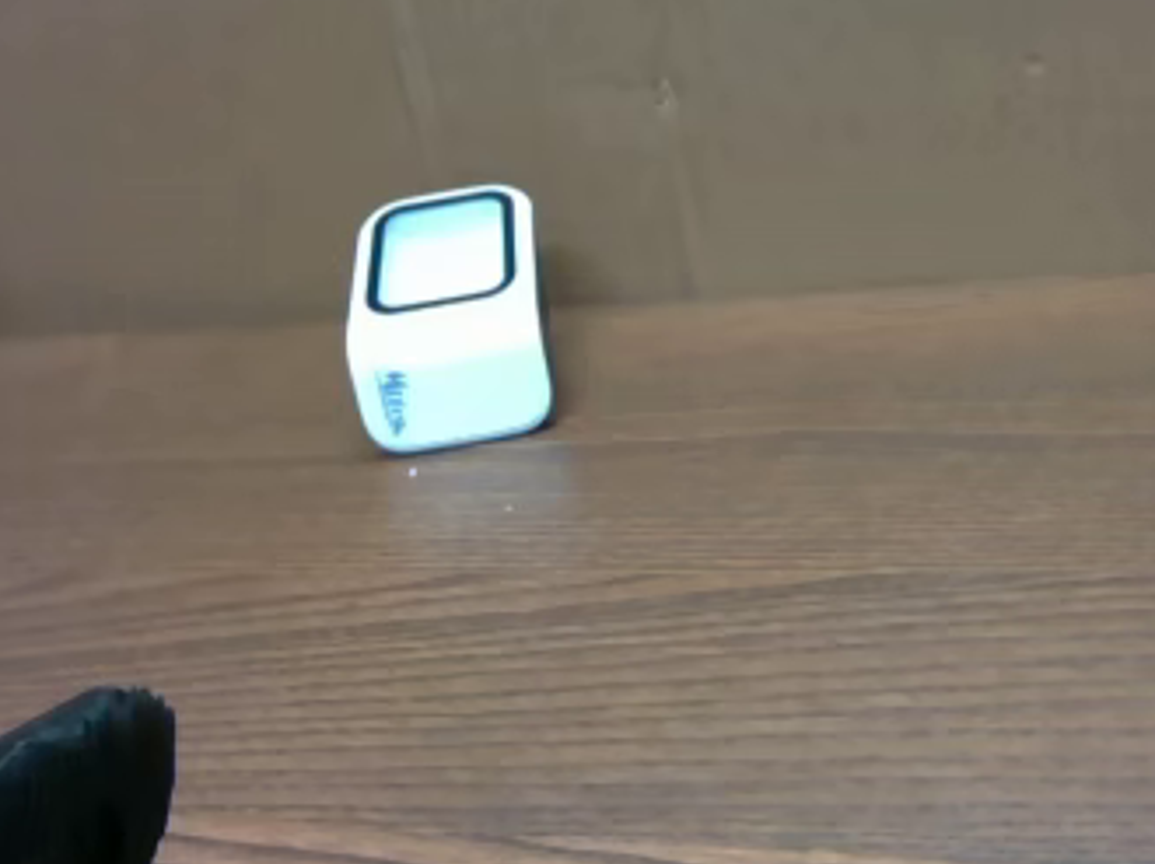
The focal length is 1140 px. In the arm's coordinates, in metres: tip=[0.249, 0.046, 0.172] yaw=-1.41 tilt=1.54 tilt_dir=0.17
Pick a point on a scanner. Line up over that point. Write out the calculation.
Scanner: pixel (453, 316)
Where the gripper would land: below the image
Error right in the image ≈ -0.141 m
Error up in the image ≈ 0.396 m
Image right, in the arm's axes = (cos(yaw), sin(yaw)) = (cos(-1.41), sin(-1.41)) = (0.160, -0.987)
Image up, in the arm's axes = (-sin(yaw), cos(yaw)) = (0.987, 0.160)
Move = error right * image right + error up * image up = -0.141 * (0.160, -0.987) + 0.396 * (0.987, 0.160) = (0.368, 0.203) m
Target = tip + move = (0.249, 0.046) + (0.368, 0.203) = (0.617, 0.249) m
Length of the move = sqrt(0.368^2 + 0.203^2) = 0.420 m
Lined up already (within 0.02 m)? 0.420 >= 0.02, so no
